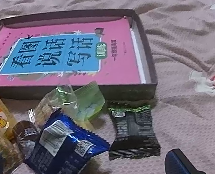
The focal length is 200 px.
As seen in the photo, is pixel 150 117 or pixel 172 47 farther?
pixel 172 47

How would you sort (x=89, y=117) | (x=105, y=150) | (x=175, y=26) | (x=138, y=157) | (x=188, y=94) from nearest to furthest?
(x=105, y=150) < (x=138, y=157) < (x=89, y=117) < (x=188, y=94) < (x=175, y=26)

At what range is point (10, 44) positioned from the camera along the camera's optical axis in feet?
1.148

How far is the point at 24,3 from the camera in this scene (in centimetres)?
45.4

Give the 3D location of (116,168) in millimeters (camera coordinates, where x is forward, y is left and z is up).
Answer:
(177, -10, -78)

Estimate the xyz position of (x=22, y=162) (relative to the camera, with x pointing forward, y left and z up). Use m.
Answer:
(0.181, 0.089, -0.080)

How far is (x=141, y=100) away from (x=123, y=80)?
0.142 feet

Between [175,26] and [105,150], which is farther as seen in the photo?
[175,26]

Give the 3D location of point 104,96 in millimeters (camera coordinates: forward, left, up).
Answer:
(234, 3, -12)

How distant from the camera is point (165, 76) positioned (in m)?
0.275

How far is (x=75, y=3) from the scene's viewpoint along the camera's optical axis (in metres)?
0.454

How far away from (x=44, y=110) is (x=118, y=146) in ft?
0.272

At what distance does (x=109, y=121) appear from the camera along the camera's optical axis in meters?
0.224

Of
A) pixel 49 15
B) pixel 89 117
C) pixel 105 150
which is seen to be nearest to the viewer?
pixel 105 150

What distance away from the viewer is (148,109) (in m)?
0.223

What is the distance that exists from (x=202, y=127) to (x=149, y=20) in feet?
0.861

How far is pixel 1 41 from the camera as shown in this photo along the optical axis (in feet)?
1.164

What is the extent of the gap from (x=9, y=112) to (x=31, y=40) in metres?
0.189

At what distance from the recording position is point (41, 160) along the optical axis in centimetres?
16.2

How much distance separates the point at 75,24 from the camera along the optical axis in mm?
390

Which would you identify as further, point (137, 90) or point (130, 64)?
point (130, 64)

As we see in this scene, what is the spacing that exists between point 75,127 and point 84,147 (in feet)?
0.071

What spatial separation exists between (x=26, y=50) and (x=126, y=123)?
9.39 inches
